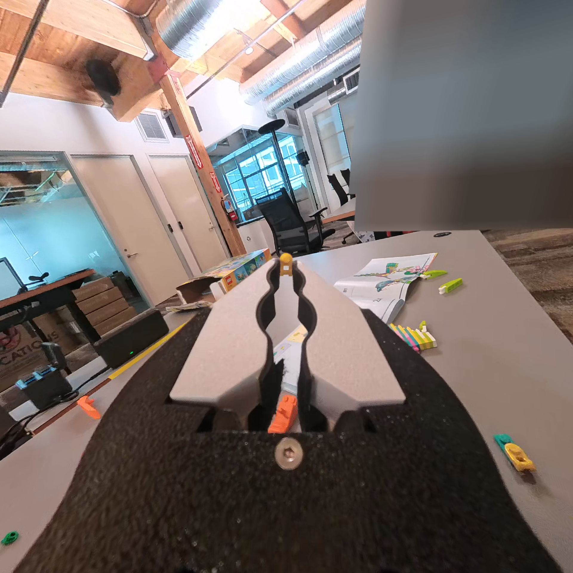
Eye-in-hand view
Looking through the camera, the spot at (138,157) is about 4059 millimetres away.
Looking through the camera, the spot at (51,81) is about 3102 millimetres away.
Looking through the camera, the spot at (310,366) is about 72 millimetres away.
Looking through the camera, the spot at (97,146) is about 3550 millimetres away.
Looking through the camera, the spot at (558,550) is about 107 millimetres away.
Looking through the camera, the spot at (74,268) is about 3240 millimetres away.
